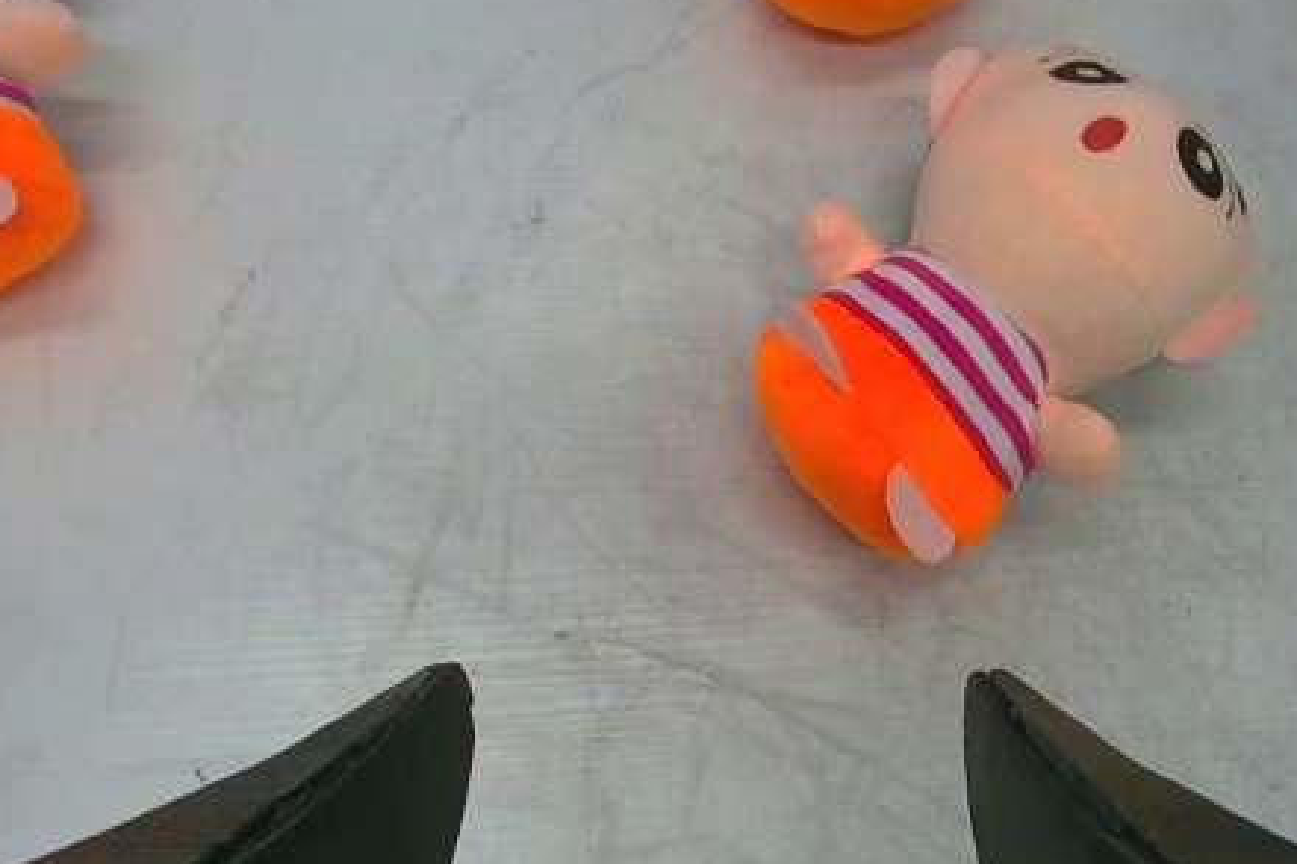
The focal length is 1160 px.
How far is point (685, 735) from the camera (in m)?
0.365
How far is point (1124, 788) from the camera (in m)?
0.101
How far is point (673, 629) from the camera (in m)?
0.372
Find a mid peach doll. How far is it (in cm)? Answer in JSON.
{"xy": [1083, 243], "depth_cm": 32.4}
